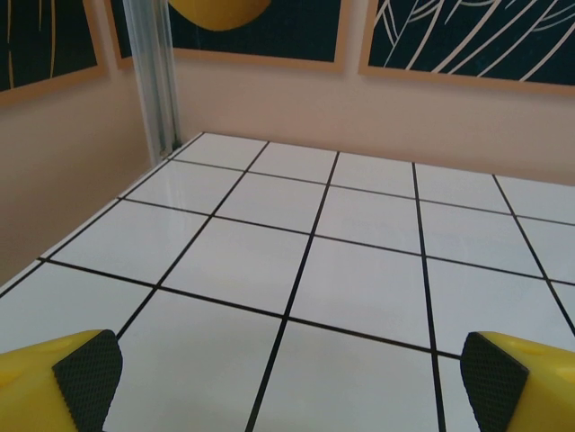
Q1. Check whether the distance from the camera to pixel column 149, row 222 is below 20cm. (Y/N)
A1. N.

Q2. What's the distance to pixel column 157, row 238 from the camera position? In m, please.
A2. 0.315m or so.

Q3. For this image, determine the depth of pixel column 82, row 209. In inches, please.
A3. Somewhere near 15.3in.

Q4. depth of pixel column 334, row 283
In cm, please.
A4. I'd estimate 27.8cm.

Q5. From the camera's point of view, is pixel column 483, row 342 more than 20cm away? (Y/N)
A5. N.

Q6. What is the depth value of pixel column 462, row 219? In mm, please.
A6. I'd estimate 363mm.

